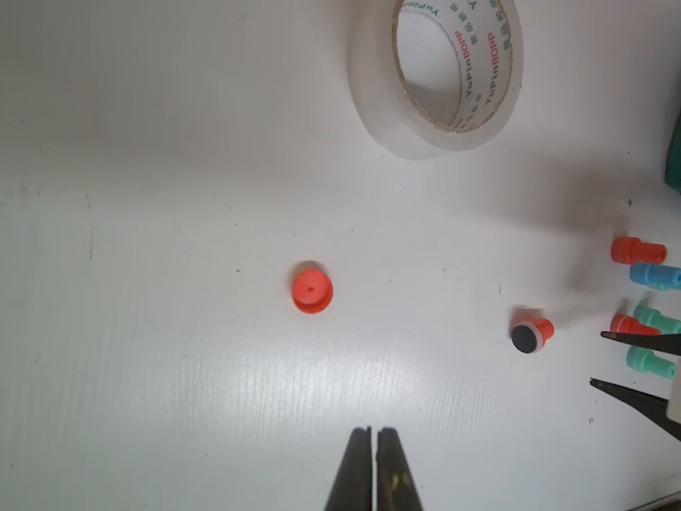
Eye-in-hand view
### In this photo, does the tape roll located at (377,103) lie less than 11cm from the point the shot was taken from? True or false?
False.

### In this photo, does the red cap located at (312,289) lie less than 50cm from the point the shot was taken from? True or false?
True.

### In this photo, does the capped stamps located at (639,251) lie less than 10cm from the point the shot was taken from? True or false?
False.

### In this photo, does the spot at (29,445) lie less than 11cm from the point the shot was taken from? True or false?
False.

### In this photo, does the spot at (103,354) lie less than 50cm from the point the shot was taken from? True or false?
True.

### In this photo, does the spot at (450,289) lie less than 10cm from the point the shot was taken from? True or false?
False.

